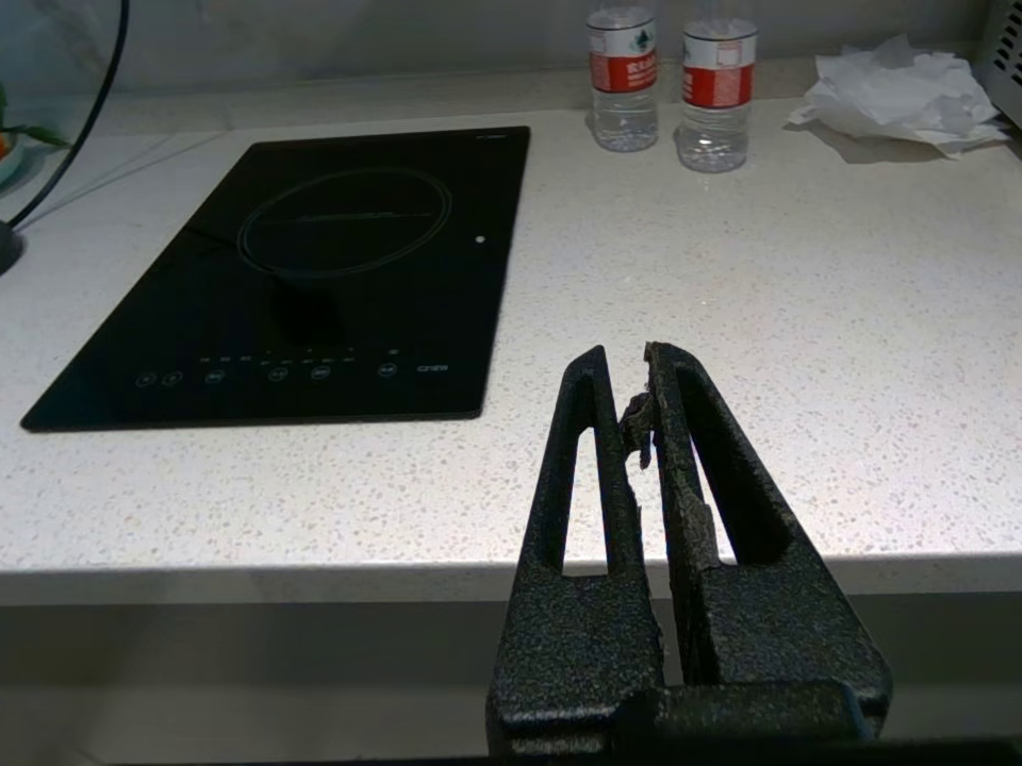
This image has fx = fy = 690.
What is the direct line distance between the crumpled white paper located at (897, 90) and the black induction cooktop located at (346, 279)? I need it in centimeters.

approx. 55.4 cm

